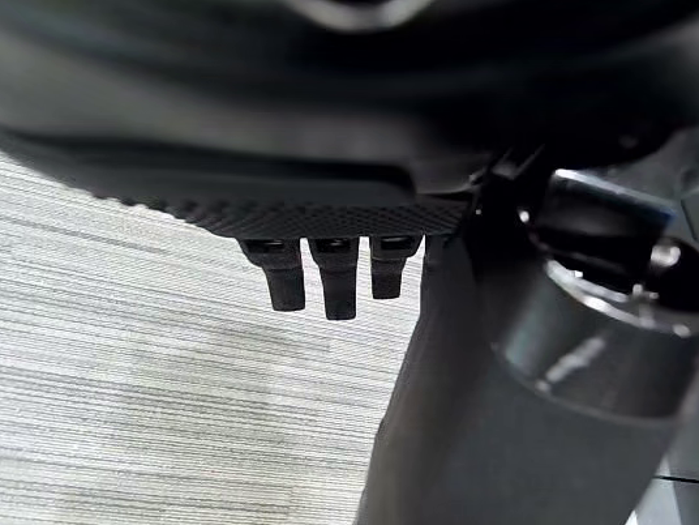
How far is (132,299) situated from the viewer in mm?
580

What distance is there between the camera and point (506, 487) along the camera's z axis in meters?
0.073

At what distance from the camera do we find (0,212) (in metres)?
0.593

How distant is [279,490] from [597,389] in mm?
556

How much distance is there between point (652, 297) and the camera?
0.193 feet

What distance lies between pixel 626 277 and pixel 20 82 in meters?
0.093

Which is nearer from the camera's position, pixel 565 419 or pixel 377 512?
pixel 565 419

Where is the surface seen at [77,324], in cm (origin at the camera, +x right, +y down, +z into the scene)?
(-35.4, 8.2, 55.7)

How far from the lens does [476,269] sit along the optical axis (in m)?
0.074

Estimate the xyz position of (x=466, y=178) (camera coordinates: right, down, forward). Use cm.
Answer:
(2.1, -1.5, 7.0)

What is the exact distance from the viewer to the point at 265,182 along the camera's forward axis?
71 millimetres

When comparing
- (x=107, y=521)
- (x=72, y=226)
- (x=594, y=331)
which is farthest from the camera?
(x=72, y=226)

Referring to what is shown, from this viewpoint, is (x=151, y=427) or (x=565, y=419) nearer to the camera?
(x=565, y=419)

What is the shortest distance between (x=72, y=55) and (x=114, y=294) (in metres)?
0.602

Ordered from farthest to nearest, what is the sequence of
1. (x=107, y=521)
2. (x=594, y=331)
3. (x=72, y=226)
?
1. (x=72, y=226)
2. (x=107, y=521)
3. (x=594, y=331)

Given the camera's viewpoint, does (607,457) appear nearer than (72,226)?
Yes

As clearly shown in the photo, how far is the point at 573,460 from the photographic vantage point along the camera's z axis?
65mm

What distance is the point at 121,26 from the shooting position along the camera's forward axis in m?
0.050

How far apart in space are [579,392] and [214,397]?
1.835ft

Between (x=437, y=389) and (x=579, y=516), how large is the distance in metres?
0.034

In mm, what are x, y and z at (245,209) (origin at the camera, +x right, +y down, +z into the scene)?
(-21, -11, 84)

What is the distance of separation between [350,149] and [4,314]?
25.80 inches

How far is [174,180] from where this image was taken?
71 mm
